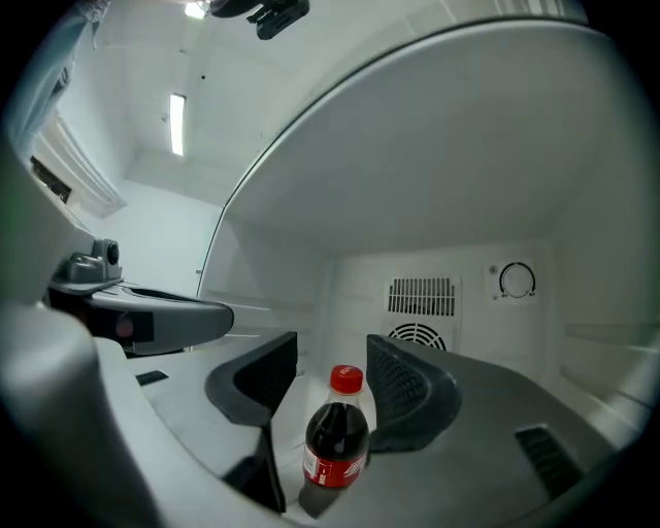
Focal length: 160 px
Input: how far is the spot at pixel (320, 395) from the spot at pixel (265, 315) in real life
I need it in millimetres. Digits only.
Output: 186
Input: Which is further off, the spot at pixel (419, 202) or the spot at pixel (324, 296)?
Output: spot at pixel (324, 296)
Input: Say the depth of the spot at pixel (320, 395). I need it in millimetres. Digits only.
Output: 232
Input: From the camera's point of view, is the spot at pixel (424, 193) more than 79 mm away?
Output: Yes.
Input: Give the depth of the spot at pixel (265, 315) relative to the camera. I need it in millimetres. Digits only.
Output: 204
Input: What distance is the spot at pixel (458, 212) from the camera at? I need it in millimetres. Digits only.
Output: 107
